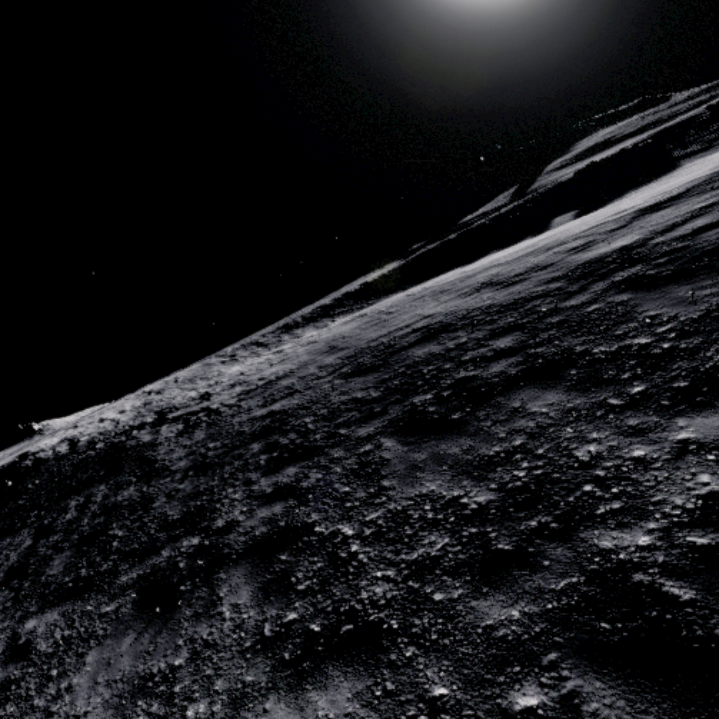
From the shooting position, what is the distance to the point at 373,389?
8.72 m

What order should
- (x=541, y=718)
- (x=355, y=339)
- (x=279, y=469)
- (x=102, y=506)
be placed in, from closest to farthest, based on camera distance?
(x=541, y=718) → (x=279, y=469) → (x=102, y=506) → (x=355, y=339)

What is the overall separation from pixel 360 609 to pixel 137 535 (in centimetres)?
582

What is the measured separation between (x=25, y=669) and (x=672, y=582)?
7.42 metres

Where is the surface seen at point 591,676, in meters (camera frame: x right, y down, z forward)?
(1.32, 1.82, 2.58)

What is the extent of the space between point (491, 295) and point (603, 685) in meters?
9.05

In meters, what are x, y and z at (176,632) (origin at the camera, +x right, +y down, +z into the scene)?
(-2.01, 3.00, 4.93)

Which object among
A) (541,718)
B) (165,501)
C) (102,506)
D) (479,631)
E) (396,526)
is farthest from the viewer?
(102,506)

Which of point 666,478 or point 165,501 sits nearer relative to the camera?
point 666,478

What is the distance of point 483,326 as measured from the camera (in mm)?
8889

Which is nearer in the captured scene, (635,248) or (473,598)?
(473,598)

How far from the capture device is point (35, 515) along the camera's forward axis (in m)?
13.2

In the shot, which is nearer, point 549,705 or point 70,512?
point 549,705

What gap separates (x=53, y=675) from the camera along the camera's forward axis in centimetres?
538

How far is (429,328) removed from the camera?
10.8 m

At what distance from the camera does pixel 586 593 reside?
3021 mm

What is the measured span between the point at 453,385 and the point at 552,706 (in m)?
4.81

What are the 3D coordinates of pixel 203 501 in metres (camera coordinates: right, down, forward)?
(-2.75, 2.51, 7.98)

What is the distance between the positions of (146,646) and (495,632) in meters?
4.00

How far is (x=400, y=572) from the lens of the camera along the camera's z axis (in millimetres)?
4077

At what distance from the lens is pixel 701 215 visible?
8503 mm

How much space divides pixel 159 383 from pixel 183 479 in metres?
20.3

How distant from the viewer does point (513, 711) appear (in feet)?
8.62
